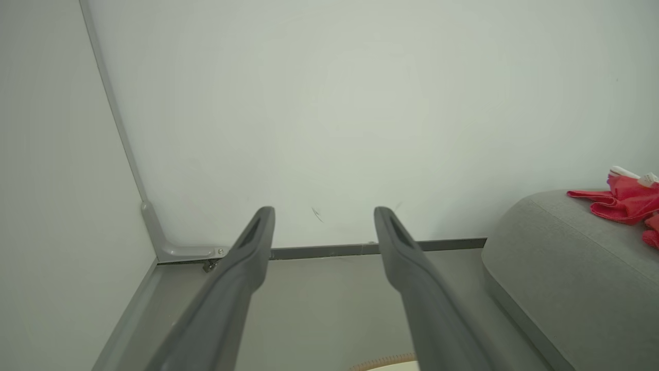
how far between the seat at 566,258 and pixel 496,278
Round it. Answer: 21 cm
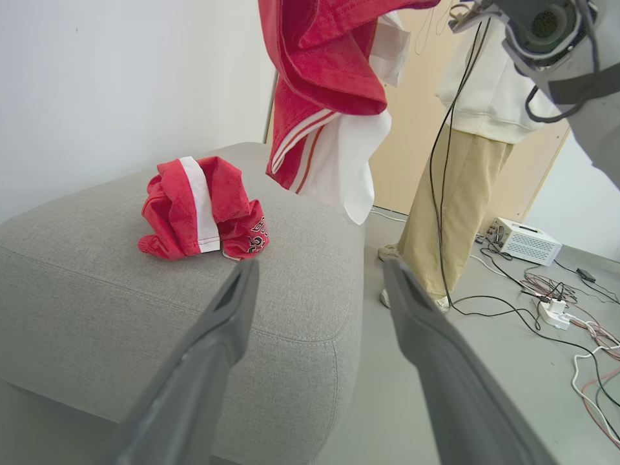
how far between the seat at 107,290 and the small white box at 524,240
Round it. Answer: 232 cm
